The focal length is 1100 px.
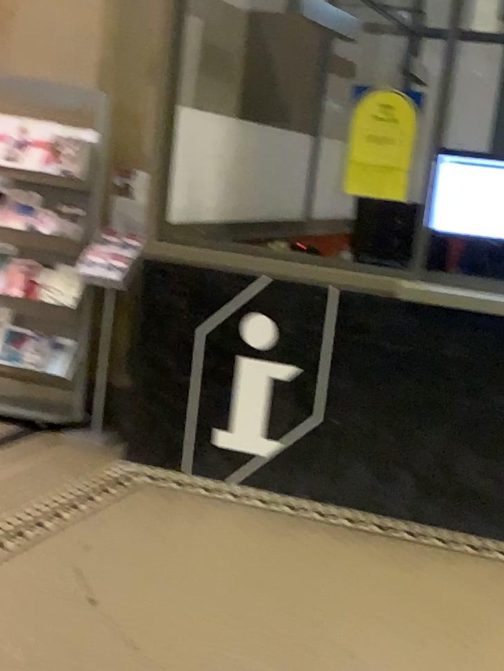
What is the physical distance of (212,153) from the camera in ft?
16.5

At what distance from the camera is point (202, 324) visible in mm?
4734

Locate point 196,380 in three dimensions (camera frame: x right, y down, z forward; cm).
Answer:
(-24, 20, 477)

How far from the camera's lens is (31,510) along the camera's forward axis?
4159mm

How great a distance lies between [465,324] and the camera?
14.1ft

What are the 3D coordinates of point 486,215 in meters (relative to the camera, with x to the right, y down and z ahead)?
(0.96, -0.49, 4.45)

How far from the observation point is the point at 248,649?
3156 mm

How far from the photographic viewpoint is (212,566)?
3793 mm

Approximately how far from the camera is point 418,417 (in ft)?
14.4

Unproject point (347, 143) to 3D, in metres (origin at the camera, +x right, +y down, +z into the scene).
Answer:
(0.39, -0.79, 4.54)

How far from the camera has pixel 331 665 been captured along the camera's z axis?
3.11 metres

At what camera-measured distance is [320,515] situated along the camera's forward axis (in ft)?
14.7
